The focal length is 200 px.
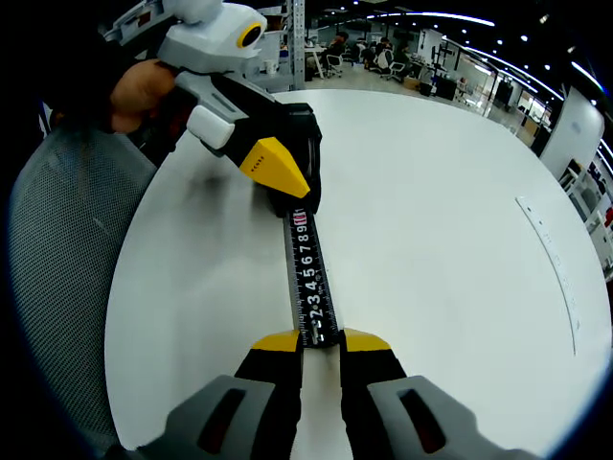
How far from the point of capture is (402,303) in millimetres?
135

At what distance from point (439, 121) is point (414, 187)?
30.9cm

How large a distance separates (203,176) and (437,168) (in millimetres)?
312

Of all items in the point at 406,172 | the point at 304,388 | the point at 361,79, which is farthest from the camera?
the point at 361,79

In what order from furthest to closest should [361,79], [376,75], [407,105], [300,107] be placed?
[376,75] → [361,79] → [407,105] → [300,107]

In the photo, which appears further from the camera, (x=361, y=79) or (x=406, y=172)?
(x=361, y=79)

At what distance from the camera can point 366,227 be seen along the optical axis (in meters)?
0.174

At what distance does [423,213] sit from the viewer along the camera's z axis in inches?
7.29

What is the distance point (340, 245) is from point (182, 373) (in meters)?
0.165

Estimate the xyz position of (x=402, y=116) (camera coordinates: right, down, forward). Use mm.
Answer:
(182, -244, 338)

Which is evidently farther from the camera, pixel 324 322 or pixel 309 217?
pixel 309 217

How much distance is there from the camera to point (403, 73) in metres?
3.158

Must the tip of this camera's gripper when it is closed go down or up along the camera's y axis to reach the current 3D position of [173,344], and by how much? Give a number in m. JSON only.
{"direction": "down", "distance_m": 0.023}

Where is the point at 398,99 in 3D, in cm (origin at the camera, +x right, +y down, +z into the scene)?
(22.6, -36.4, 42.1)

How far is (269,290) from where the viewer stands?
14.2 cm

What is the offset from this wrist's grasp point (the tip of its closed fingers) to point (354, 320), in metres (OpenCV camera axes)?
(0.024, -0.003, 0.004)

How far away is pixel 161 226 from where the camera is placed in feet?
0.587

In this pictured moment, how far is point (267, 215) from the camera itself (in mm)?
184

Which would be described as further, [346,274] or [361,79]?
[361,79]

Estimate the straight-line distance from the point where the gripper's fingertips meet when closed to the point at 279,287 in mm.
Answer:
42

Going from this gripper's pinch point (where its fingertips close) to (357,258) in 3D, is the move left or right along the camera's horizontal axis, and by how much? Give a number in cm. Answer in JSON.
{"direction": "right", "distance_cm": 3.0}

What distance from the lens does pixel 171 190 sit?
0.213 m

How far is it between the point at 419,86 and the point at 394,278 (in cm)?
469.4

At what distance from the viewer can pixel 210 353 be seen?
0.113 metres

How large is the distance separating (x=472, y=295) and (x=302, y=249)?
0.506ft

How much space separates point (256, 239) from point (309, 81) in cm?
402.3

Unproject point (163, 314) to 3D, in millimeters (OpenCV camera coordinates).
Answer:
(-127, 67, 126)
